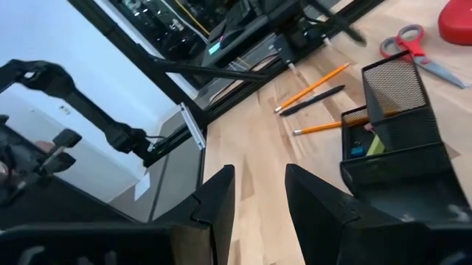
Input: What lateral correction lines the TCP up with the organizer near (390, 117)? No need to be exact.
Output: 136 mm to the right.
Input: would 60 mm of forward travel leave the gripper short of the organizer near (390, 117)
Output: Yes.
